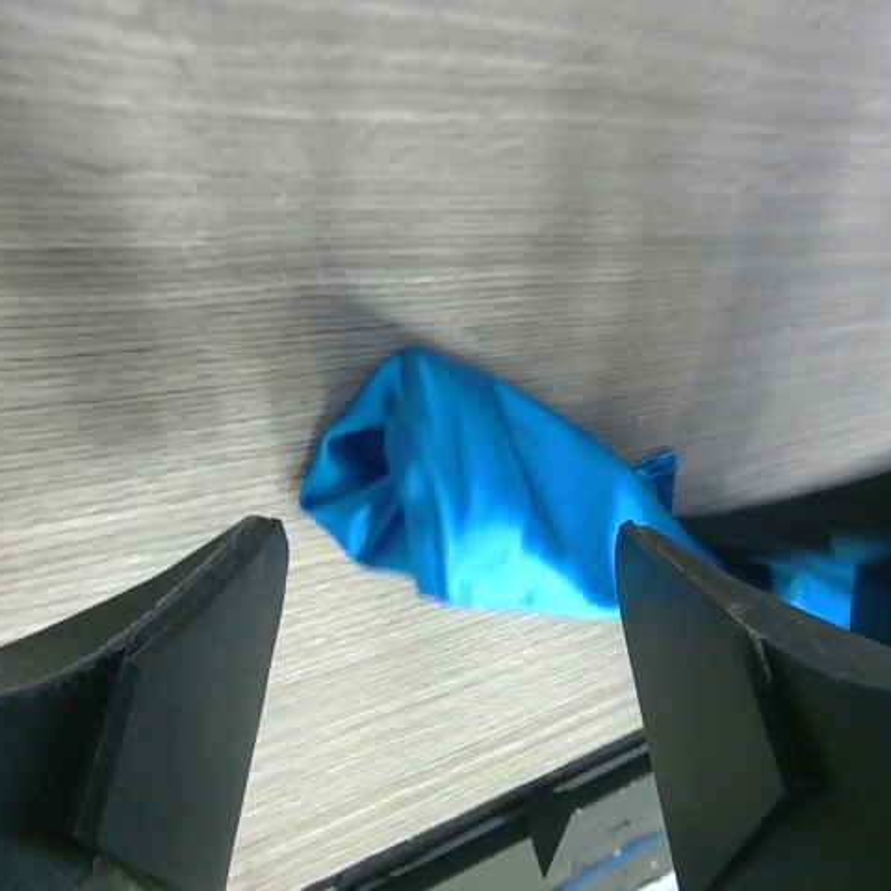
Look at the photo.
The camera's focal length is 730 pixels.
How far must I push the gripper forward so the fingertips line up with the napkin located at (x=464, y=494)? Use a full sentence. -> Counting only the direction the gripper points, the napkin located at (x=464, y=494) is ahead of the jaw tips by 0.7 in.
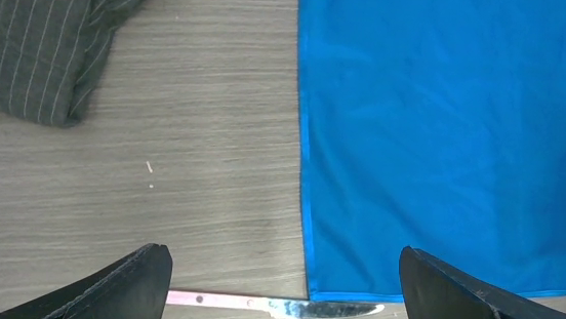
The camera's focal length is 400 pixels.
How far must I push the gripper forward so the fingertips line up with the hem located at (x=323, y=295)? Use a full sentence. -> Counting only the direction the gripper points, the hem located at (x=323, y=295) is ahead of the jaw tips by 4.0 in.
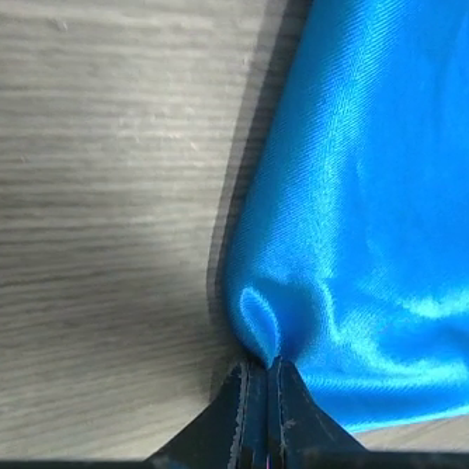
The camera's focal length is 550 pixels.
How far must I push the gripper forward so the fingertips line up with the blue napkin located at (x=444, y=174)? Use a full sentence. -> Counting only the direction the gripper points, the blue napkin located at (x=444, y=174) is ahead of the jaw tips by 1.9 in.
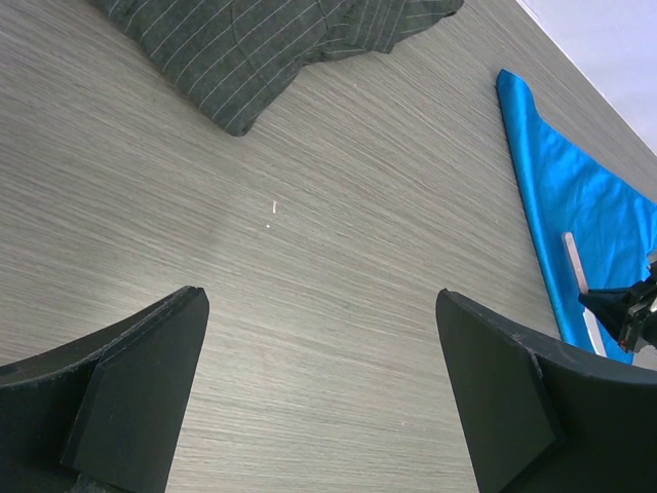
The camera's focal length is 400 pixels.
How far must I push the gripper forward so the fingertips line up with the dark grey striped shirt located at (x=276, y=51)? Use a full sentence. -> Counting only the direction the gripper points, the dark grey striped shirt located at (x=276, y=51) is ahead of the jaw tips by 8.8 in.
